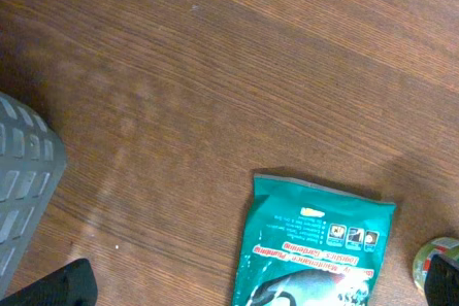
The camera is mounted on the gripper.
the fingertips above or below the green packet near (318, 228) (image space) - below
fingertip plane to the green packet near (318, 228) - 183 millimetres
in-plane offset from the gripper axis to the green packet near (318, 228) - 52 millimetres to the right / 125 millimetres down
